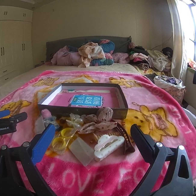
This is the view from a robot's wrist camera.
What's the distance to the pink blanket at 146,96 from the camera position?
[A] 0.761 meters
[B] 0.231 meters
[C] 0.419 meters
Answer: [C]
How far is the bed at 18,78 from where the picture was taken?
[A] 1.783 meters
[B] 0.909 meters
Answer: [B]
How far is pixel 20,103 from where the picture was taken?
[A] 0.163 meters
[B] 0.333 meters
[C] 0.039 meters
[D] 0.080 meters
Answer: [B]
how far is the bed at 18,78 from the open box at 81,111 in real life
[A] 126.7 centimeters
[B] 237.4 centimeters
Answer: [A]
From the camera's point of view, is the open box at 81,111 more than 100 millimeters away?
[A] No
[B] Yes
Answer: [B]
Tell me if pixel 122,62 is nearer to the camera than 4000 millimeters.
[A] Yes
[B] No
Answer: [A]
